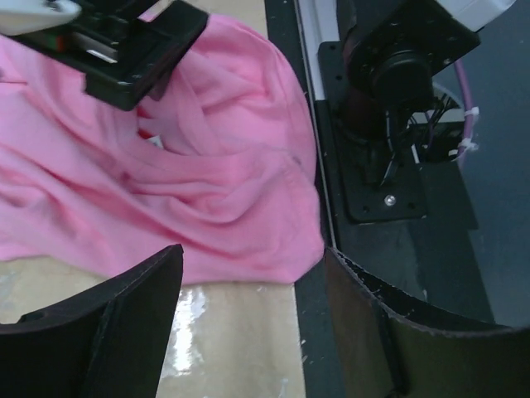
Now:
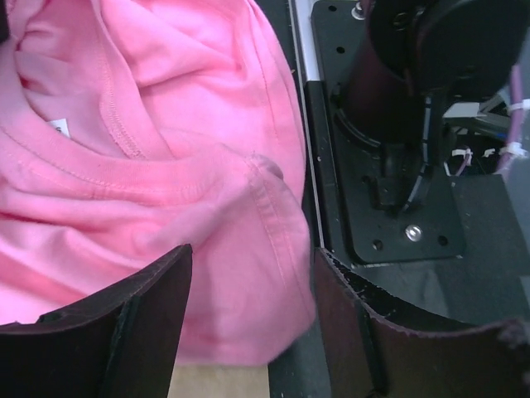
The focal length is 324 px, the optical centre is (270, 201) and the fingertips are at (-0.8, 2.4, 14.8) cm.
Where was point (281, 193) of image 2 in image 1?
[300, 174]
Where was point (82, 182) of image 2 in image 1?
[173, 174]
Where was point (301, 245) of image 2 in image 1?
[314, 206]
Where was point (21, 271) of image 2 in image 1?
[148, 221]
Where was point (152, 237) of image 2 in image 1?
[221, 202]
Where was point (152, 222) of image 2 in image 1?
[220, 194]
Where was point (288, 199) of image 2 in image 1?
[305, 178]
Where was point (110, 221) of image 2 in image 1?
[195, 193]
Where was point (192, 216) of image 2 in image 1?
[244, 189]
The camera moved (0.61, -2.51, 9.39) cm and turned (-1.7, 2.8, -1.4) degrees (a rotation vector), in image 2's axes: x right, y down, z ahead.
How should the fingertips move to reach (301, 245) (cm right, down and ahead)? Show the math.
In image 1: (314, 206)
Lens distortion: small
With the camera's turn undone = (314, 206) rotated by (1.7, -2.8, 1.4) degrees = (298, 197)
Parallax in y = 197 − 245 = -48 px
Pixels from centre = 197 − 201 = -4 px
Depth = (focal length × move down − pixels from centre × move ahead) ÷ parallax = (324 × (-2.51) − (-4) × 9.39) ÷ (-48) = (-813.24 − (-37.56)) ÷ (-48) = -775.68 ÷ (-48) = 16.2 cm
Right of the camera = (x − centre x) × depth ÷ focal length = (301 − 270) × 16.2 ÷ 324 = 1.6 cm
Down from the camera = (y − centre y) × depth ÷ focal length = (245 − 201) × 16.2 ÷ 324 = 2.2 cm
From the fingertips = (right, down, depth) − fingertips = (1.6, 2.2, 16.2) − (-0.8, 2.4, 14.8) = (2.4, -0.2, 1.4) cm
Between the fingers? maybe
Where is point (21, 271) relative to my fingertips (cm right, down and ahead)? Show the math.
In image 1: (148, 221)
Lens distortion: small
With the camera's turn undone = (148, 221) rotated by (1.7, -2.8, 1.4) degrees = (129, 208)
Parallax in x = 129 − 21 = 108 px
Pixels from centre = 129 − 270 = -141 px
Depth = (focal length × move right − pixels from centre × move ahead) ÷ parallax = (324 × 0.61 − (-141) × 9.39) ÷ 108 = (197.64 − (-1323.99)) ÷ 108 = 1521.63 ÷ 108 = 14.1 cm
Right of the camera ≈ -11.0 cm
Down from the camera ≈ 3.1 cm
From the fingertips = (right, down, depth) − fingertips = (-11.0, 3.1, 14.1) − (-0.8, 2.4, 14.8) = (-10.2, 0.7, -0.7) cm
Between the fingers? no
